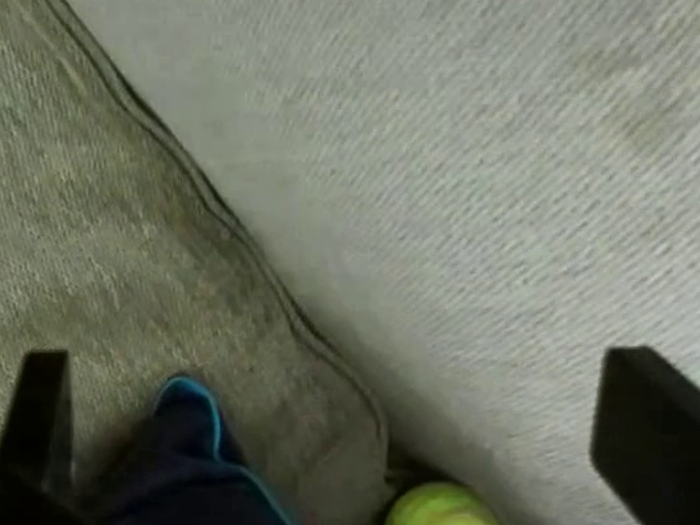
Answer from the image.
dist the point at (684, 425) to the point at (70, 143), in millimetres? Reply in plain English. Straight-line distance, the point at (684, 425) to the point at (70, 143): 384 mm.
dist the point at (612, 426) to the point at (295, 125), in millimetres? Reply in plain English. Straight-line distance, the point at (612, 426) to the point at (295, 125): 242 mm.
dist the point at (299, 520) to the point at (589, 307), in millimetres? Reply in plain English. Straight-line distance, the point at (299, 520) to the point at (589, 307): 259 mm.
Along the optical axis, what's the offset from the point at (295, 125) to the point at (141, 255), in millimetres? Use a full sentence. The difference in camera distance, the point at (141, 255) minus the point at (295, 125), is 108 mm.
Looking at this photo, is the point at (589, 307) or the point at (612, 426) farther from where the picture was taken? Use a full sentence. Of the two, the point at (589, 307) and the point at (612, 426), the farther is the point at (589, 307).
